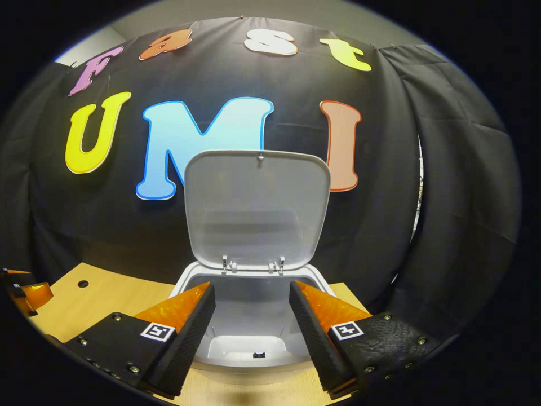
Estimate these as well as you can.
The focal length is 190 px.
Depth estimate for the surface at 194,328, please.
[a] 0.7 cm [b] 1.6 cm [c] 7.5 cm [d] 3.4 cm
[c] 7.5 cm
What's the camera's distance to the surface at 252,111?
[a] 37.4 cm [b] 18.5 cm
[a] 37.4 cm
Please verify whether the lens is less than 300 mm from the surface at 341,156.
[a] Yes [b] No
[b] No
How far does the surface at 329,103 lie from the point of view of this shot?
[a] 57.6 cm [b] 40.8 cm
[b] 40.8 cm
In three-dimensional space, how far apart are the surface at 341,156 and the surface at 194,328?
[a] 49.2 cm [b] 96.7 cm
[a] 49.2 cm
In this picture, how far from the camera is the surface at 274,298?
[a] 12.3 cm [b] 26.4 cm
[b] 26.4 cm
